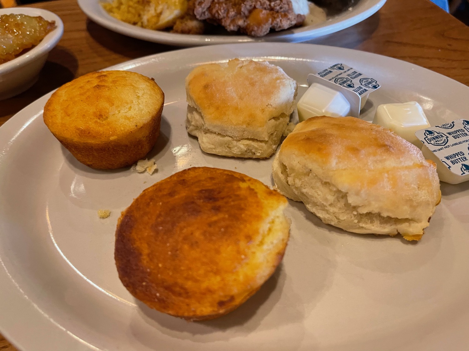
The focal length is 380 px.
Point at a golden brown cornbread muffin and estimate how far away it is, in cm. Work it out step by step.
Pixel: (200, 241)
Endpoints: (118, 274), (286, 205)
Size in the image = √((286 - 118)² + (274 - 205)²) = 182 px
Actual size ≈ 6.8 cm
Depth = focal length × actual size / size in the image = 380 × 6.8 / 182 = 14.2 cm
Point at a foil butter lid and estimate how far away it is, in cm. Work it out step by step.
Pixel: (347, 85)
Endpoints: (308, 74), (367, 94)
Size in the image = √((367 - 308)² + (94 - 74)²) = 62 px
Actual size ≈ 3.4 cm
Depth = focal length × actual size / size in the image = 380 × 3.4 / 62 = 20.8 cm
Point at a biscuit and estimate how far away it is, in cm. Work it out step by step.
Pixel: (358, 176)
Endpoints: (281, 148), (436, 206)
Size in the image = √((436 - 281)² + (206 - 148)²) = 165 px
Actual size ≈ 7.2 cm
Depth = focal length × actual size / size in the image = 380 × 7.2 / 165 = 16.6 cm
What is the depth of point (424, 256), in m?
0.16
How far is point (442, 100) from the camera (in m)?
0.21
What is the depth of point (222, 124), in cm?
18.8
